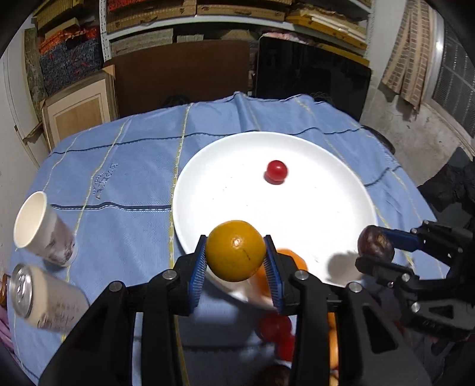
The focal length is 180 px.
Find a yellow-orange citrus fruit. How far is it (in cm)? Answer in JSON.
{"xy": [236, 251], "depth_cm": 9.3}
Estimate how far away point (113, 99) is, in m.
0.782
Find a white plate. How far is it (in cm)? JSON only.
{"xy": [226, 178], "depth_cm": 24.8}
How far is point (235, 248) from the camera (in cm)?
9.4
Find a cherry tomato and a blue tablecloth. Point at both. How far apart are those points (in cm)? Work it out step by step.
Cherry tomato: pixel (277, 172), depth ≈ 23.7 cm
Blue tablecloth: pixel (125, 166), depth ≈ 26.9 cm
Difference across the image ≈ 24.4 cm
Depth difference = 26.9 - 23.7 = 3.2 cm
Straight-line distance = sqrt(difference across the image^2 + depth difference^2) = sqrt(24.4^2 + 3.2^2) = 24.6 cm
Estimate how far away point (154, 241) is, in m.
0.192
